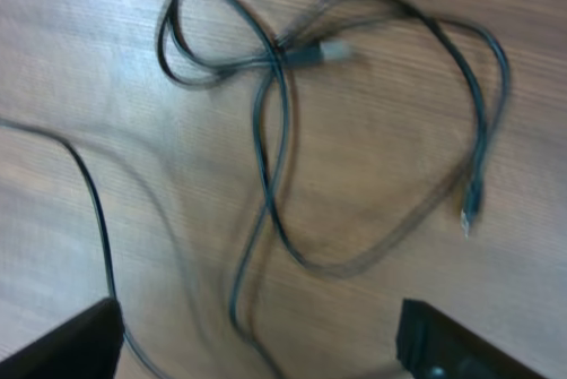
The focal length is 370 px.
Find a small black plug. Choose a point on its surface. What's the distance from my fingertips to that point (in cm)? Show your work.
Where the fingertips would meet: pixel (265, 317), depth ~ 9.5 cm
Small black plug: pixel (474, 189), depth ~ 18.2 cm
Forward = object depth - fingertip depth = 18.2 - 9.5 = 8.7 cm
Right of the fingertips ~ 10.5 cm
Down from the fingertips ~ -3.1 cm
Straight-line distance = sqrt(forward**2 + right**2 + down**2) = sqrt(8.7**2 + 10.5**2 + (-3.1)**2) = 14.0 cm
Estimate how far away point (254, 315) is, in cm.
21.9
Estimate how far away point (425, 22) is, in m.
0.174
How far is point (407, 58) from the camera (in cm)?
17.8
